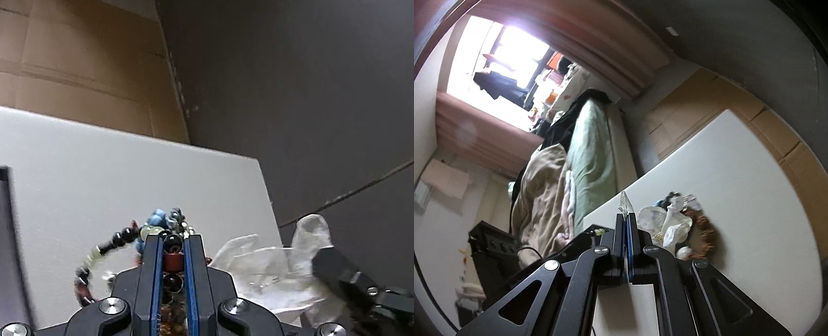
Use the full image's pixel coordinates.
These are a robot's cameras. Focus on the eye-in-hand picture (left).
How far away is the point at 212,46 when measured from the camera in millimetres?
1007

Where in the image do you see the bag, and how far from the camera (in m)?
(266, 268), 0.175 m

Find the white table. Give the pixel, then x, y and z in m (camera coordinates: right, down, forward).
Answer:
(92, 176), at (-0.089, 0.006, 0.236)

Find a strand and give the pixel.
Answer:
[82,275]

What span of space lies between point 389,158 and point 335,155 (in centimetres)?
13.0

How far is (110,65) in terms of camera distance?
3.089 ft

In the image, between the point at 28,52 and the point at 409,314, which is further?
the point at 28,52

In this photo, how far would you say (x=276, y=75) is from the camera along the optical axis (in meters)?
0.810

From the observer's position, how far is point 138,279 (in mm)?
96

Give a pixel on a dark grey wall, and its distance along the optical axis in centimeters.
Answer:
[374, 36], 61.4 centimeters

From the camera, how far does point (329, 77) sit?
0.697m

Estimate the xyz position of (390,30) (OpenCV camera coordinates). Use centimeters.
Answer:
(42.7, -30.6, 58.4)

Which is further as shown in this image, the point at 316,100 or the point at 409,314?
the point at 316,100

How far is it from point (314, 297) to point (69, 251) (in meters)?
0.159

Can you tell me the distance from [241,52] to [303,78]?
0.242 meters

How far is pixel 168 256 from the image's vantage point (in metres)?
0.115

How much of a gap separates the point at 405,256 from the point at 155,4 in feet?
4.475

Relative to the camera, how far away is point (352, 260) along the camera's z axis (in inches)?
23.99

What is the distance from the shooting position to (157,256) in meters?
0.110

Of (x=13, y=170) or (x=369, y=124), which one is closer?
(x=13, y=170)

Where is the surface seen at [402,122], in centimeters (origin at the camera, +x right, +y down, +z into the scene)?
(40.8, -9.1, 56.5)
